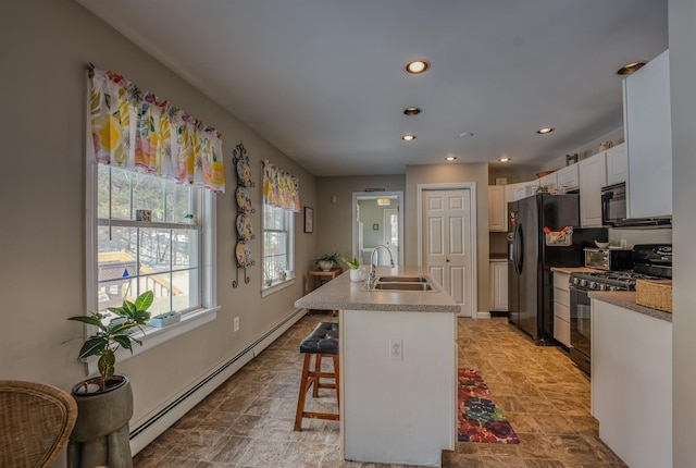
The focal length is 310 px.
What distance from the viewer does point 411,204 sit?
15.5 ft

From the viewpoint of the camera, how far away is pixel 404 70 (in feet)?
6.81

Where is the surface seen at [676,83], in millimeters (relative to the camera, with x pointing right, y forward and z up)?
(1296, 1231, 593)

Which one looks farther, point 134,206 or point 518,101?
point 518,101

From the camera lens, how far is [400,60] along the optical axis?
1.96 meters

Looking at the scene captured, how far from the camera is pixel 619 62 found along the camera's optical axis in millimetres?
1997

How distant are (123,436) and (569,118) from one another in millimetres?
3980

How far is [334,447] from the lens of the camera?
5.96 feet

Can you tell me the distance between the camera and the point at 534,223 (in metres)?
3.59

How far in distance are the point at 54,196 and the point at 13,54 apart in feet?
1.83

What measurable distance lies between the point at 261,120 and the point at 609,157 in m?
3.29

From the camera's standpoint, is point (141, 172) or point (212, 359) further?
point (212, 359)

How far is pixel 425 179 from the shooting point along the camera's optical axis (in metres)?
4.71

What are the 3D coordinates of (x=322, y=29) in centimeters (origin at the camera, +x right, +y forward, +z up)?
(-14, 166, 109)

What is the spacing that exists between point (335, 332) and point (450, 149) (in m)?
2.82

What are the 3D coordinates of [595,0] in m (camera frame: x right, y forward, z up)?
(1.15, 1.46, 1.09)

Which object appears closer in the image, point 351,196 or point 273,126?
point 273,126

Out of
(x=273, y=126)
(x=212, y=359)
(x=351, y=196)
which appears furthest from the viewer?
(x=351, y=196)

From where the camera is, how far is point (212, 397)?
2369 mm

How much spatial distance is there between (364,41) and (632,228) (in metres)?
2.76

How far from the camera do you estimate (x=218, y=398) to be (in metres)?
2.35

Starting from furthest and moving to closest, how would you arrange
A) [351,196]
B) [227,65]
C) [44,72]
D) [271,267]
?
[351,196] → [271,267] → [227,65] → [44,72]

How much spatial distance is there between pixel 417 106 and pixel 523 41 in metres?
0.98
